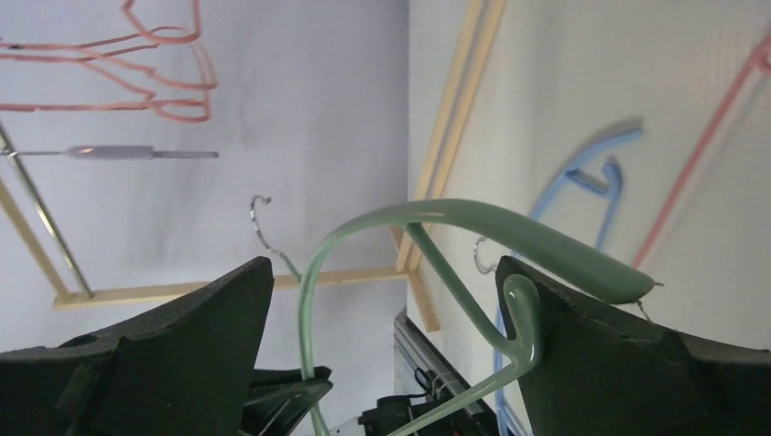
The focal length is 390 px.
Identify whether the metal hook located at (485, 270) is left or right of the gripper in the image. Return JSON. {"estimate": "right"}
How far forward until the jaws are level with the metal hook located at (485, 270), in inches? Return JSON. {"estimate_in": 7.8}
